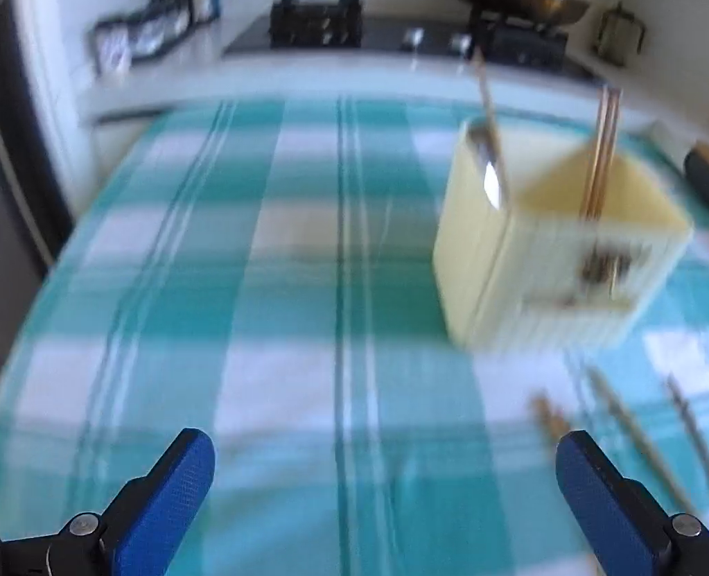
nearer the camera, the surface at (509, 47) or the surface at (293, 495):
The surface at (293, 495)
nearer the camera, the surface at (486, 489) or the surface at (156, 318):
The surface at (486, 489)
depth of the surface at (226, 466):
0.239 meters
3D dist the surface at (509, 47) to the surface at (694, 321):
0.668 meters
